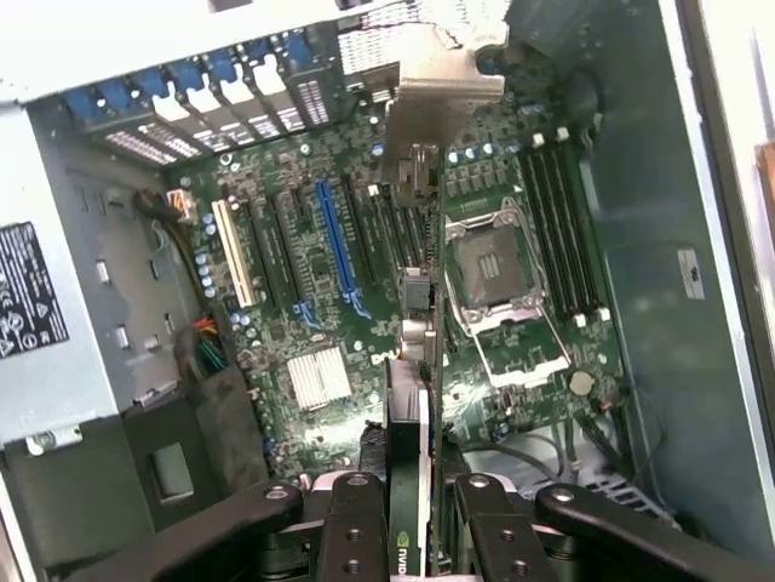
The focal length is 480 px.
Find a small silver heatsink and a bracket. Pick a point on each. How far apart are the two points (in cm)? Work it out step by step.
Small silver heatsink: at (321, 380), depth ≈ 38.9 cm
Bracket: at (442, 73), depth ≈ 11.1 cm
Offset across the image ≈ 13.7 cm
Depth offset = 38.9 − 11.1 = 27.8 cm
Total distance = √(offset across the image² + depth offset²) = √(13.7² + 27.8²) = 31.0 cm
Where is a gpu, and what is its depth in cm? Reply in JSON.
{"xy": [411, 401], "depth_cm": 13.3}
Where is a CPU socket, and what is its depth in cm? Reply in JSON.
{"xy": [497, 268], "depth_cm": 39.3}
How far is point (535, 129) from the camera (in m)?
0.39
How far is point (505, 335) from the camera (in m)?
0.40
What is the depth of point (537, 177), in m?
0.39
